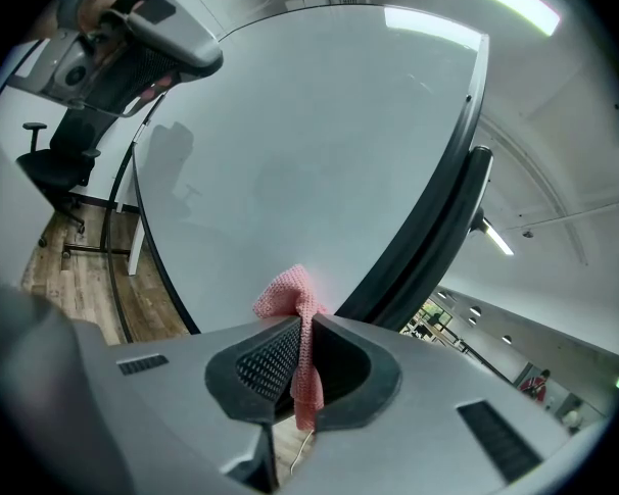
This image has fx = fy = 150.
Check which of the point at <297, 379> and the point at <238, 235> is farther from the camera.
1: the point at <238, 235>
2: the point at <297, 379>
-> 1: the point at <238, 235>
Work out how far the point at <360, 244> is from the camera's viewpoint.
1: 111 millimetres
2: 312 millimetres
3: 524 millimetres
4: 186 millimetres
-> 1: 111 millimetres
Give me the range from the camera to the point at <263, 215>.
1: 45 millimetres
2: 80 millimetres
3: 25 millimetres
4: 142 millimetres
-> 4: 142 millimetres
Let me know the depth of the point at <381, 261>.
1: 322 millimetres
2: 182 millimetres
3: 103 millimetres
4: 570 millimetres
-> 3: 103 millimetres
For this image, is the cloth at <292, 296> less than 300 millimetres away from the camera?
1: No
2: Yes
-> 2: Yes
